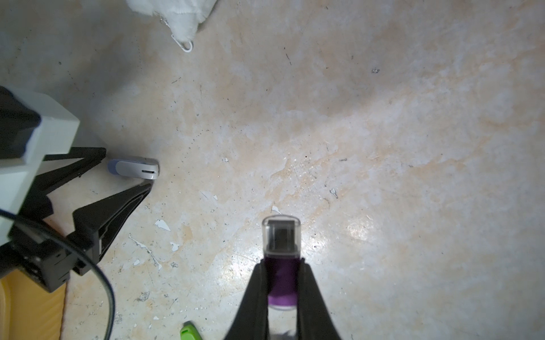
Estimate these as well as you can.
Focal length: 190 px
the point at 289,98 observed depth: 198 mm
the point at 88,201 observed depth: 243 mm
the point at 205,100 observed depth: 208 mm
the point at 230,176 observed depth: 217 mm
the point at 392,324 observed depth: 218 mm
